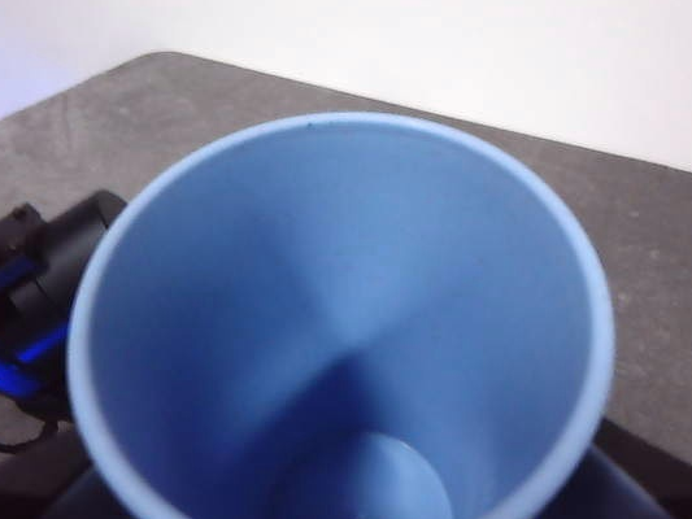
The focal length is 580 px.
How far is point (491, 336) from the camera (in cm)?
11.3
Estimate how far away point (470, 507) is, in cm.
12.6
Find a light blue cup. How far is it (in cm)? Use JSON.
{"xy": [338, 343], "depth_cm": 14.2}
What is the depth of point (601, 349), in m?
0.074
